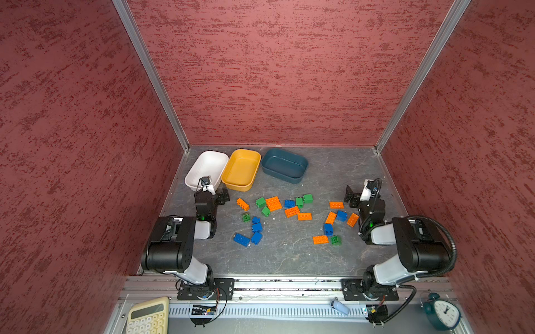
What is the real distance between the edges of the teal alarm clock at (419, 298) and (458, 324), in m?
0.113
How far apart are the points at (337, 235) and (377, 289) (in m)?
0.244
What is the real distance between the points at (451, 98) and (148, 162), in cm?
126.8
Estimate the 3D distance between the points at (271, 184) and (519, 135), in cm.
87.8
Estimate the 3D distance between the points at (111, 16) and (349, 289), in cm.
130.1
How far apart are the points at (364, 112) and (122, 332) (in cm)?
137.4
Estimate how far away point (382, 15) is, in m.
0.741
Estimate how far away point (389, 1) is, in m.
0.710
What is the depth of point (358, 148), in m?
1.234
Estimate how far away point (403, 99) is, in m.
0.994
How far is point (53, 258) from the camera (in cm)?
52.1
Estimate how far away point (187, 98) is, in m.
1.026
